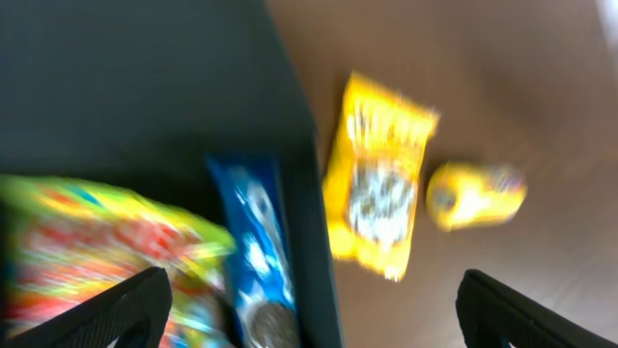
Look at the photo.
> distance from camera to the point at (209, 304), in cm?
It's 22.3 cm away.
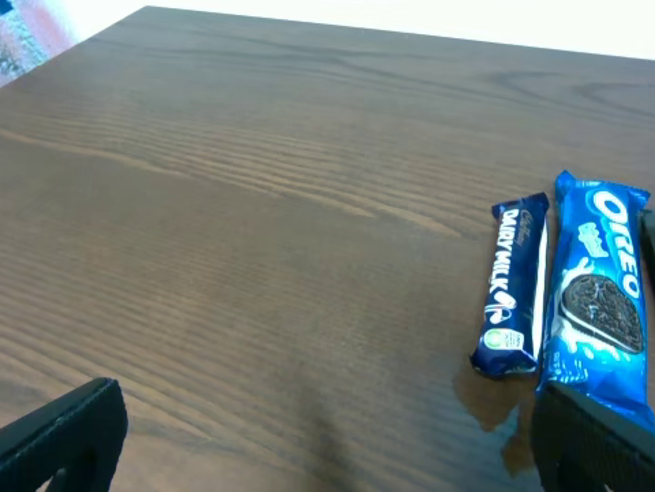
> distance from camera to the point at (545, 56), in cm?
It's 50.9 cm away.
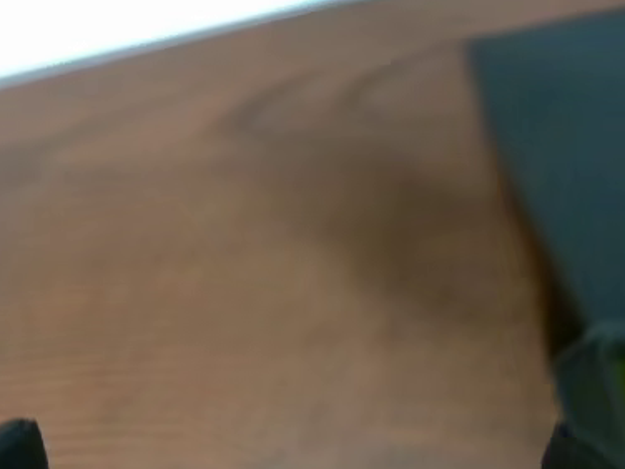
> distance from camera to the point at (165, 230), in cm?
It's 39.4 cm away.
